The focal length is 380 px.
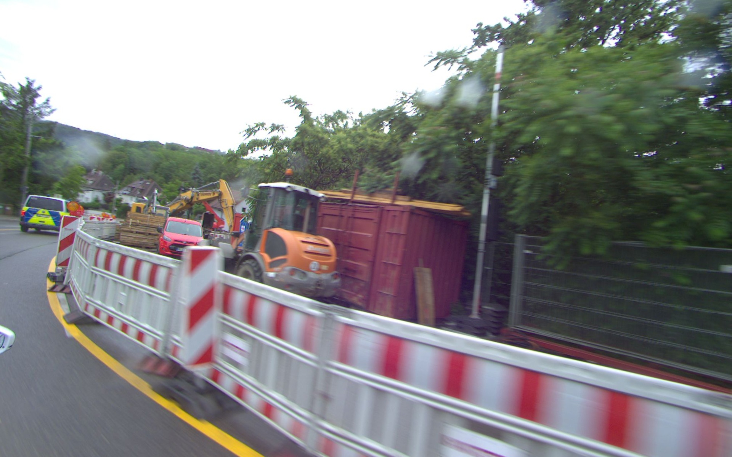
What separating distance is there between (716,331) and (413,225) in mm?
5143

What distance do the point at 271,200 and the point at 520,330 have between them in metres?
5.82

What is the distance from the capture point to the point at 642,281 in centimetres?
643

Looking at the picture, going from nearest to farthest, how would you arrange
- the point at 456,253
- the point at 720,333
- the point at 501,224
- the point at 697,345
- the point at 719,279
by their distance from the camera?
1. the point at 720,333
2. the point at 719,279
3. the point at 697,345
4. the point at 456,253
5. the point at 501,224

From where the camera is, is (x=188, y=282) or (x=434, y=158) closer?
(x=434, y=158)

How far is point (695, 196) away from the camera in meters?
5.95

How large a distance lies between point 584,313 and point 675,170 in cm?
285

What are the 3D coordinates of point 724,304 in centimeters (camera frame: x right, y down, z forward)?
(567, 100, 597)

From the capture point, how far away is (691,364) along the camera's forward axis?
6.17m

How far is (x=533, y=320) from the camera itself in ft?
31.7

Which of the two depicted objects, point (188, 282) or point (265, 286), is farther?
point (188, 282)

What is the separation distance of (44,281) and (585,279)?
35.0 ft

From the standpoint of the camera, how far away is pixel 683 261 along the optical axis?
6331 millimetres

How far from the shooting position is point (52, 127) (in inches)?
1629

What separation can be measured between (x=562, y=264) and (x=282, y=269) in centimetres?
555

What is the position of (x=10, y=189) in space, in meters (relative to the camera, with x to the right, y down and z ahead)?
(-35.98, -4.81, 37.89)

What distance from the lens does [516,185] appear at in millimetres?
8151

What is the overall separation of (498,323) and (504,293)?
3177mm

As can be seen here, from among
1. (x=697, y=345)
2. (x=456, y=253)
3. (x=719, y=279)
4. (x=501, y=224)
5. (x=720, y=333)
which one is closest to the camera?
(x=720, y=333)

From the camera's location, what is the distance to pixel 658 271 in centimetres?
646

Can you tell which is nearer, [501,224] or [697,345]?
[697,345]

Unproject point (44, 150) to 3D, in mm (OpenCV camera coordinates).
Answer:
(-35527, -9322, 41342)

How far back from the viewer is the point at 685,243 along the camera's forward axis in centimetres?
549
